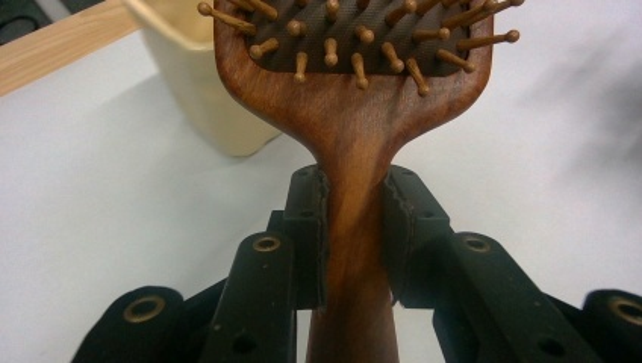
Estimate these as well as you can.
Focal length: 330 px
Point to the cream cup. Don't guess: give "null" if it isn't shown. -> <200, 83>
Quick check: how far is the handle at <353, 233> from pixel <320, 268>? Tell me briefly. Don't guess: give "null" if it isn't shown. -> The distance is about 0.7 inches.
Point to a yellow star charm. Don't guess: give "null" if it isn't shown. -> null
